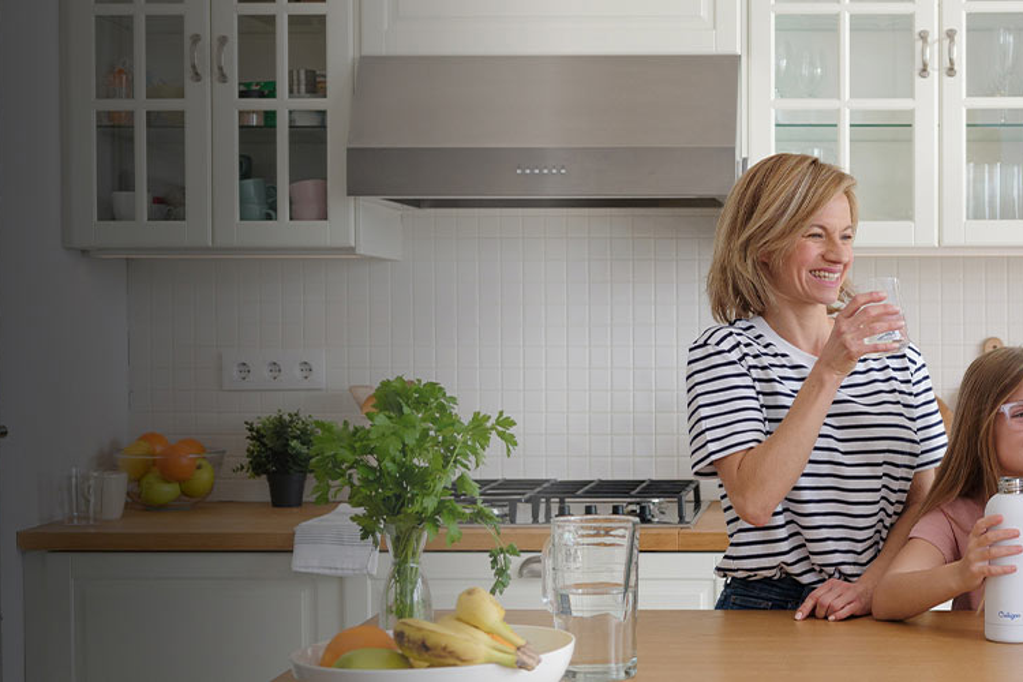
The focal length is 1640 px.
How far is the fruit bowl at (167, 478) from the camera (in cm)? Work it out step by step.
Edge pixels: (120, 467), (214, 467)
Physical size ≈ 17.3 cm
Size in pixels = 214 - 120 = 94 px
Distance = focal length · physical size / size in pixels = 1640 · 17.3 / 94 = 301.8 cm
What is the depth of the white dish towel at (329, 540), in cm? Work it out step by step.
Edge pixels: (292, 549), (377, 549)
Physical size ≈ 14.0 cm
Size in pixels = 377 - 292 = 85 px
Distance = focal length · physical size / size in pixels = 1640 · 14.0 / 85 = 270.1 cm
